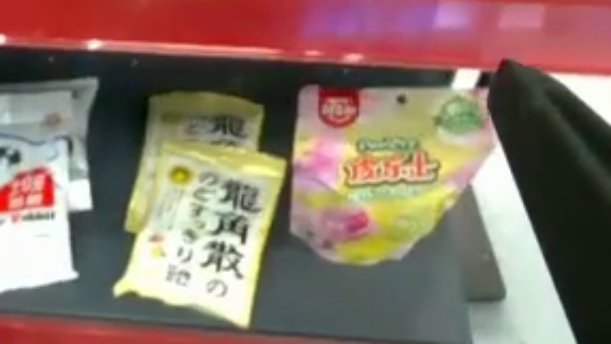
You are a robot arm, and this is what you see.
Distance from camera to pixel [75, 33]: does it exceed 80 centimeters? No.
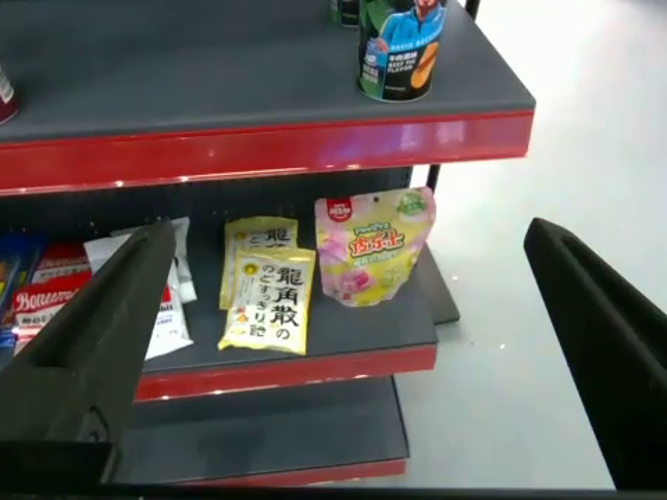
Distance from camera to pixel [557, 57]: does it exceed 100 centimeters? Yes.
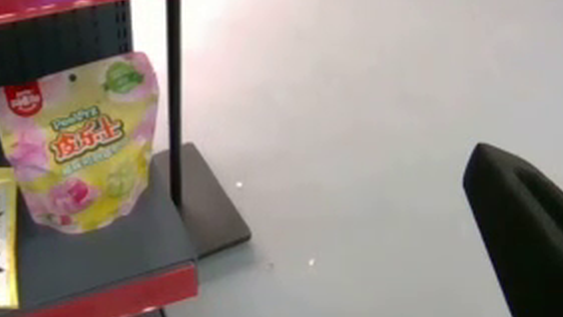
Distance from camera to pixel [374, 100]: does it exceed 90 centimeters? Yes.
